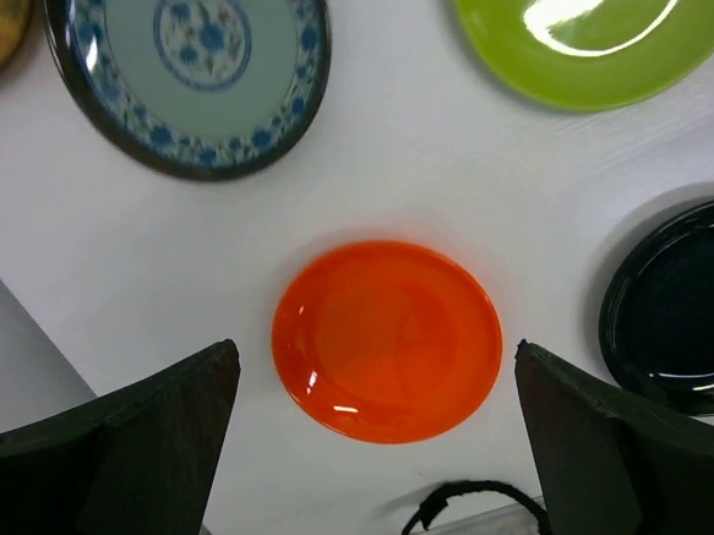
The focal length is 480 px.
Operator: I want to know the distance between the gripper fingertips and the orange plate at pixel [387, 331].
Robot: 17.4 cm
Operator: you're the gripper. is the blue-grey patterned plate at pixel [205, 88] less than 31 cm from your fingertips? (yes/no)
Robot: Yes
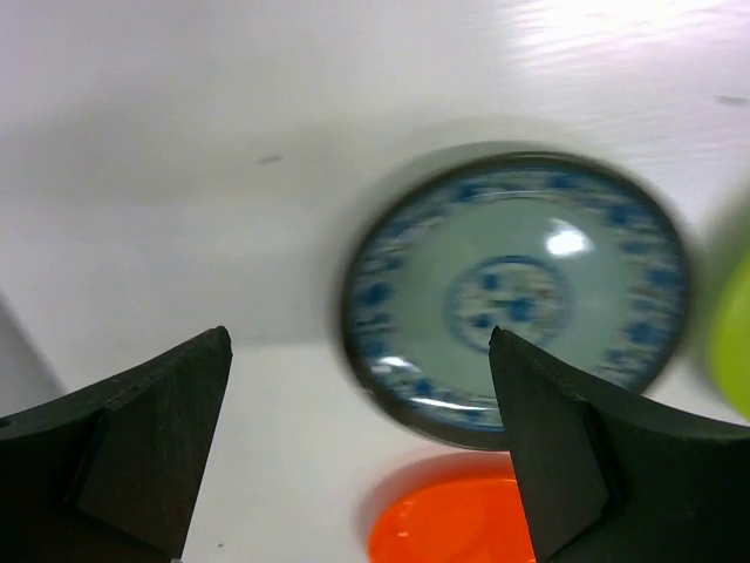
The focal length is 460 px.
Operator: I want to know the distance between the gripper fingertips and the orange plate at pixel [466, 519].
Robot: 19.3 cm
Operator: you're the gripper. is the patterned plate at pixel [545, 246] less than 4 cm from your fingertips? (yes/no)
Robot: No
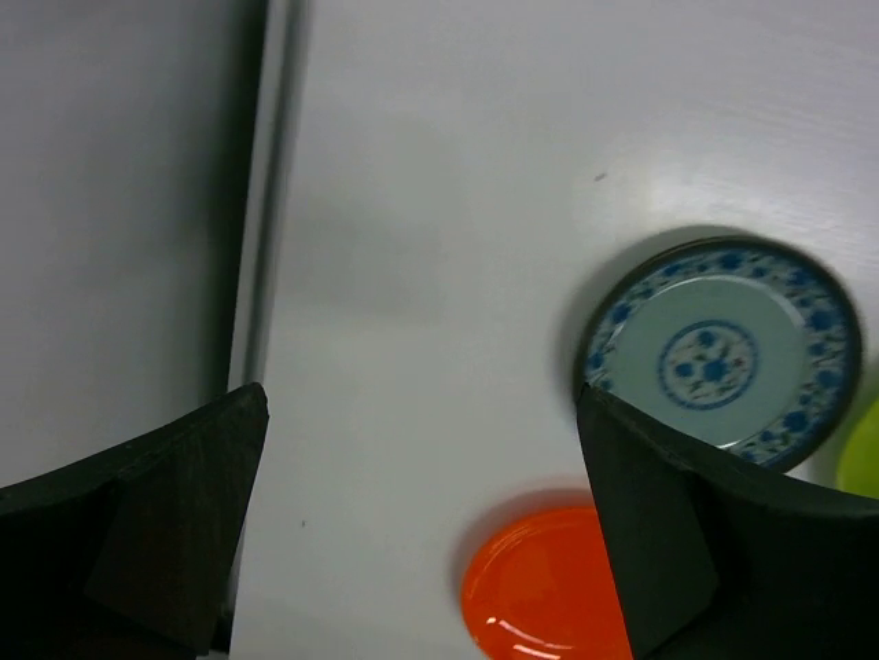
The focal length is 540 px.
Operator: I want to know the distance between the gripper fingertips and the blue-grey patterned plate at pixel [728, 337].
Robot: 21.5 cm
